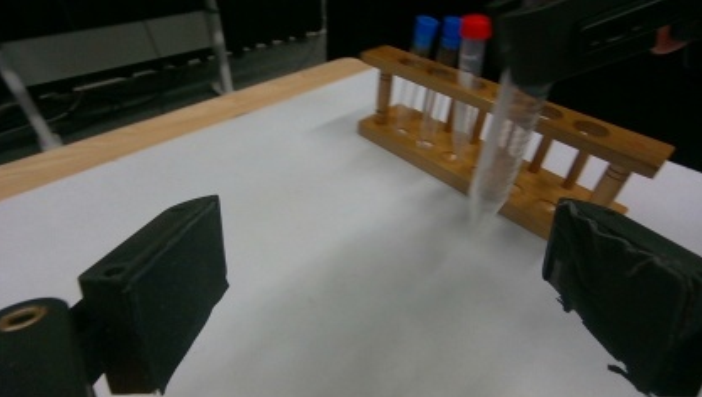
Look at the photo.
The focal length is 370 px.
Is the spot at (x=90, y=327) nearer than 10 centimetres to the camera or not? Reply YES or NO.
YES
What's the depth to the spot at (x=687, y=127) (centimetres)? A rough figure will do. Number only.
66
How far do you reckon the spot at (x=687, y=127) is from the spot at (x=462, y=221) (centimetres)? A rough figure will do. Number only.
66
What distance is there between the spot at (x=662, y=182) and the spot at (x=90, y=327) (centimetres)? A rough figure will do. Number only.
44
